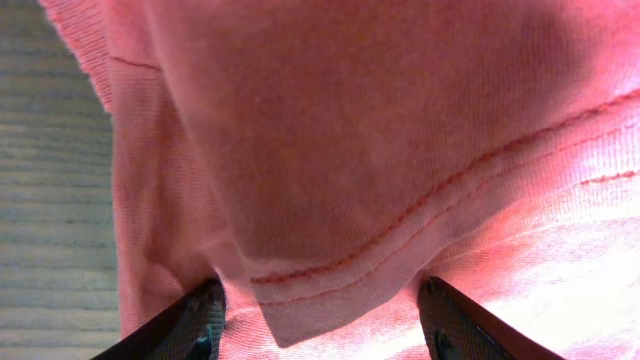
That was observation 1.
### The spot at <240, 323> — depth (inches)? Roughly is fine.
4

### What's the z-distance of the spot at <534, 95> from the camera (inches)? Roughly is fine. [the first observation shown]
3

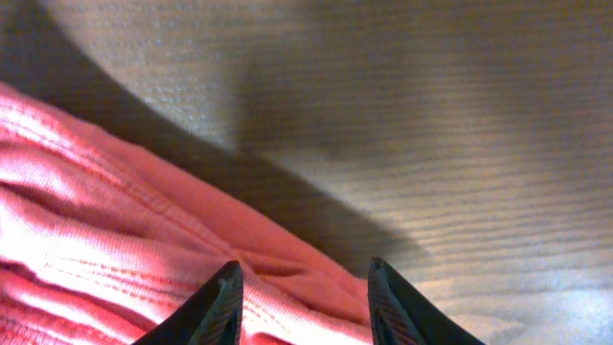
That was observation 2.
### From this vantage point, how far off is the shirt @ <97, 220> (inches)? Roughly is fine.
4

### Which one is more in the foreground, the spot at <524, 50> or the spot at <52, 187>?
spot at <52, 187>

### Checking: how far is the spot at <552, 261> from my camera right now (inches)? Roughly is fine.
6

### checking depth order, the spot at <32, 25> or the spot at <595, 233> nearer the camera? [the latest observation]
spot at <32, 25>

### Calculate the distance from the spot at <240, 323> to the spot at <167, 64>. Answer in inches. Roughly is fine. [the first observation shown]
3

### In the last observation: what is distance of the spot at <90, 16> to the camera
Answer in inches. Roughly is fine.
5

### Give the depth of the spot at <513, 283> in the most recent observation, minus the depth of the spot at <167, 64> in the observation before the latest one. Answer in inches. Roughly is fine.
3

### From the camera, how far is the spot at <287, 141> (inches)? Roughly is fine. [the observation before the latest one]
3

